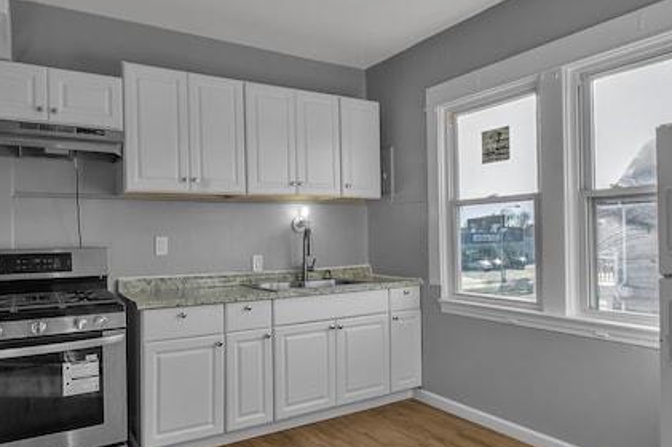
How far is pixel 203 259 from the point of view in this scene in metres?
3.43

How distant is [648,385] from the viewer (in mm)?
2460

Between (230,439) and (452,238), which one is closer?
(230,439)

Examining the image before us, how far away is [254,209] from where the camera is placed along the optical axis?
12.1 ft

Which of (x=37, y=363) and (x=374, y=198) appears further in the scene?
(x=374, y=198)

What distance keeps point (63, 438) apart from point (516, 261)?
8.83ft

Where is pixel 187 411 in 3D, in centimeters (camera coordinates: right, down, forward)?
(-83, 104, 272)

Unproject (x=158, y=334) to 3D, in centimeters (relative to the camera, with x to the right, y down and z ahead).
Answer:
(-96, 60, 266)

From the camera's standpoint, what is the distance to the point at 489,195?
3.37 meters

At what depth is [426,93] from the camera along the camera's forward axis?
370 cm

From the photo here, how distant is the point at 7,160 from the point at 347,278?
2.45 metres

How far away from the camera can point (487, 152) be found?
3410 mm

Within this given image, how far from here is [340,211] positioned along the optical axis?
4157 mm

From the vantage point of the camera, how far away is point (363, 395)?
3418mm

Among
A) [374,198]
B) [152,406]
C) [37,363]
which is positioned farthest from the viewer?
[374,198]

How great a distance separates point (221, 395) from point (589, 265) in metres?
2.15

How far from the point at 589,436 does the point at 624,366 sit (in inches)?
17.4

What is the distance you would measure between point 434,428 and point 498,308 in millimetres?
857

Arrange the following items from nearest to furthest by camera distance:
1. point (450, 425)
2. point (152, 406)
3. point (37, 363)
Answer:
point (37, 363), point (152, 406), point (450, 425)

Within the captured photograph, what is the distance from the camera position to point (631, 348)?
8.32 feet

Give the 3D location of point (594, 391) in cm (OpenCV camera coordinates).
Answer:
(133, 88, 268)

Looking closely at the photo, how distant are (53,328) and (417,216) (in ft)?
8.25

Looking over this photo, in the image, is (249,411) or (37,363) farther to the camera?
(249,411)
